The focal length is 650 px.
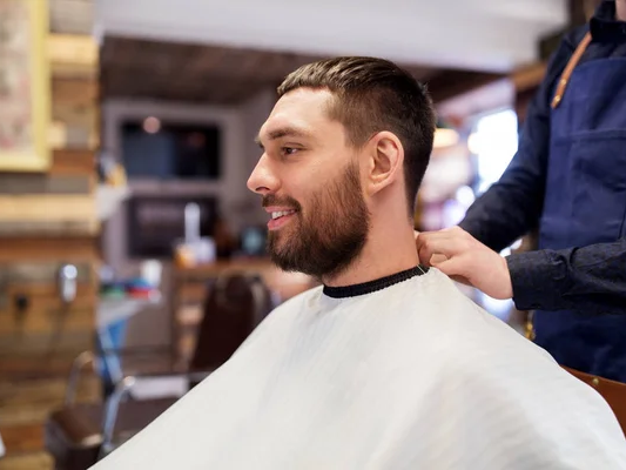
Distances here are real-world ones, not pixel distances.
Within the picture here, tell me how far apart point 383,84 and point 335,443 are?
59 centimetres

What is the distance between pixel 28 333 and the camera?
10.4 feet

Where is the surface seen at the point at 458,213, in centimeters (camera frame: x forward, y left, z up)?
(730, -163, 24)

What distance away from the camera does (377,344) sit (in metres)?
1.00

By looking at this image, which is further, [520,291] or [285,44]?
[285,44]

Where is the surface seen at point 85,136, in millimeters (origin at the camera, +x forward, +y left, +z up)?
(3247, 1134, 488)

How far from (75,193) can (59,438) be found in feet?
4.65

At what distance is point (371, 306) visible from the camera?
41.9 inches

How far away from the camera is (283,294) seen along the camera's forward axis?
20.3 ft

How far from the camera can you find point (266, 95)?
25.1 feet

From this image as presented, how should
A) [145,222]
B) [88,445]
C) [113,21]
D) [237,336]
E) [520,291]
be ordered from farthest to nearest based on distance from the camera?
[145,222], [113,21], [237,336], [88,445], [520,291]

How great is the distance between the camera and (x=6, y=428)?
3.16 metres

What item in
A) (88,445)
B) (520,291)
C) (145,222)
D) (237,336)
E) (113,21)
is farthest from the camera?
(145,222)

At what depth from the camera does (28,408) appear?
10.5 feet

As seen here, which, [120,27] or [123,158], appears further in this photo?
[123,158]

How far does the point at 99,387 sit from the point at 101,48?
3715 mm

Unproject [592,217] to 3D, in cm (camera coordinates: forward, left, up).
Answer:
(115, -50, 3)

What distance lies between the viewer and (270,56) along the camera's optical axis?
621cm

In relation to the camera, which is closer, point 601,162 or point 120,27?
point 601,162

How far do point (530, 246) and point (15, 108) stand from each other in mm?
3288

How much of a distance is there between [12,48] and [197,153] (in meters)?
5.53

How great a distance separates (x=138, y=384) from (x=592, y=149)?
443 cm

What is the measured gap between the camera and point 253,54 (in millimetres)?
6144
